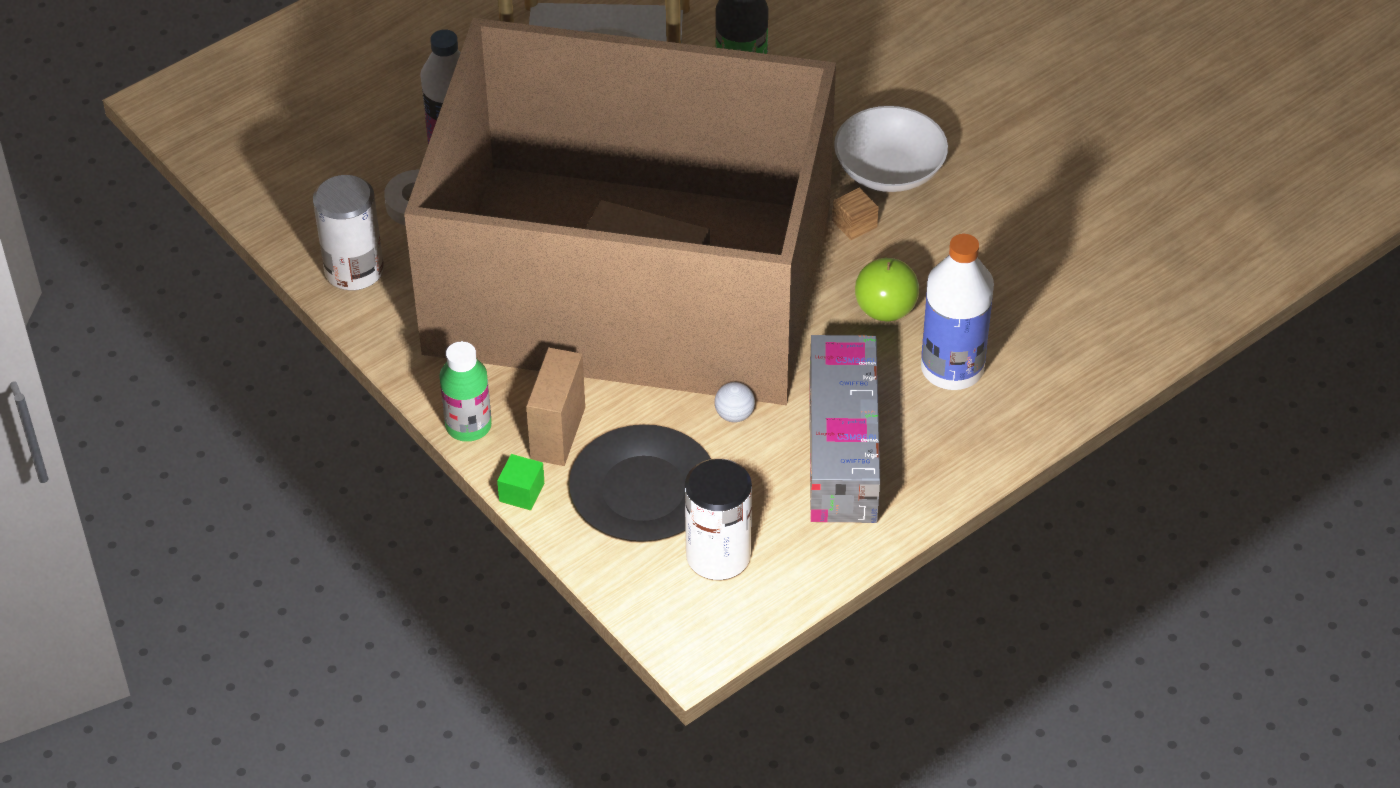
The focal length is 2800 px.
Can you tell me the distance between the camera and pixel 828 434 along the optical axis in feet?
9.40

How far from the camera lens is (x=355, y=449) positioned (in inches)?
149.95

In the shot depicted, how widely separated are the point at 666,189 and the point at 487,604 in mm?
720

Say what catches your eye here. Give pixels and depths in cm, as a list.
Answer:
- can (718,518): 275.3 cm
- bottle (465,394): 289.6 cm

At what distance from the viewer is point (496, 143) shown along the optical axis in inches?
125.22

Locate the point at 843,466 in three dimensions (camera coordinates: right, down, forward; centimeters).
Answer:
(14.5, 7.3, 283.9)

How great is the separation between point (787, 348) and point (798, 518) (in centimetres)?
17.8

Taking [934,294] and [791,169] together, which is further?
[791,169]

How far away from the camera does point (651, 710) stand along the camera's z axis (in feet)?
11.59

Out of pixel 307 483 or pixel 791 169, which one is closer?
pixel 791 169

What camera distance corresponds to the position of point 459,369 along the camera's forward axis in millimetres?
2880

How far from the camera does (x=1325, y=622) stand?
361.6 centimetres

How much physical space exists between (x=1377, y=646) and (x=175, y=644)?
1.54 metres

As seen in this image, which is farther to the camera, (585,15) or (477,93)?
(585,15)

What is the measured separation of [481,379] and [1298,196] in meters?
0.97

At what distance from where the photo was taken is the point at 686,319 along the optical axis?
2.91m

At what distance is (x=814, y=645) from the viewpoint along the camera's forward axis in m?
3.60

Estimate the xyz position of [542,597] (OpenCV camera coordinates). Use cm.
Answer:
(-20.5, 26.5, 364.8)
